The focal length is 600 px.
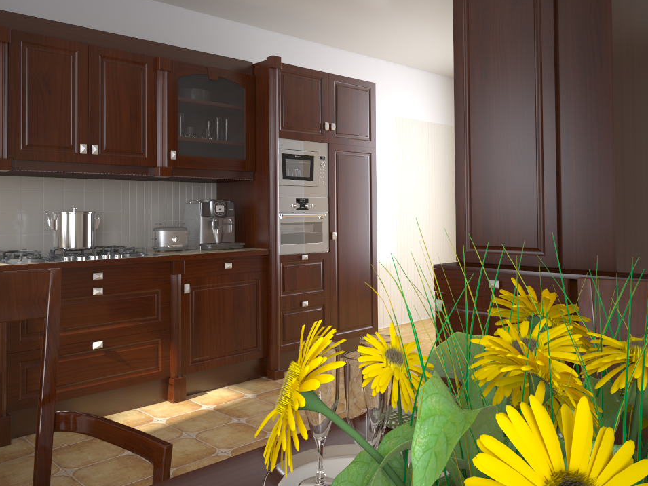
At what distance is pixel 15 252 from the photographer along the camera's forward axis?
125 inches

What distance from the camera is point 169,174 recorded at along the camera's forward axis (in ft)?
11.2

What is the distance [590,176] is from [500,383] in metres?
2.34

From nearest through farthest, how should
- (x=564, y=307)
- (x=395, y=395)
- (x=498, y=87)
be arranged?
(x=395, y=395) < (x=564, y=307) < (x=498, y=87)

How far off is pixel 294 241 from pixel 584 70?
7.04ft

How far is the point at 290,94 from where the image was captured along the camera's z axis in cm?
392

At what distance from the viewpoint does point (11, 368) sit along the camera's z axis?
2823 mm

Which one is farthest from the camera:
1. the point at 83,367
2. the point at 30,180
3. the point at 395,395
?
the point at 30,180

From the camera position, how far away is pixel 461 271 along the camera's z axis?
8.74 feet

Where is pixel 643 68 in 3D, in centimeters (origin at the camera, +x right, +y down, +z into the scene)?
(139, -76, 256)

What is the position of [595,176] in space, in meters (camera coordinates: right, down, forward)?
(1.09, -0.27, 2.40)

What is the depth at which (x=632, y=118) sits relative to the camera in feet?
8.11

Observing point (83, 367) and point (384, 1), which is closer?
point (83, 367)

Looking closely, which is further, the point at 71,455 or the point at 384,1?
the point at 384,1

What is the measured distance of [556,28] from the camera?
2.48 metres

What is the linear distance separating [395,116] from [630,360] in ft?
17.7

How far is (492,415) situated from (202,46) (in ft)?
13.7

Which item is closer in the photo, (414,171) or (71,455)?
(71,455)

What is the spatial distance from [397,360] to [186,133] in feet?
10.9

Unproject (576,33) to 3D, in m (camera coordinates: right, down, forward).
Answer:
(1.04, -0.86, 2.42)

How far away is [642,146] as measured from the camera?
256cm

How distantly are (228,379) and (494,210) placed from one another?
193 centimetres

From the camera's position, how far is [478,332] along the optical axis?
262 cm
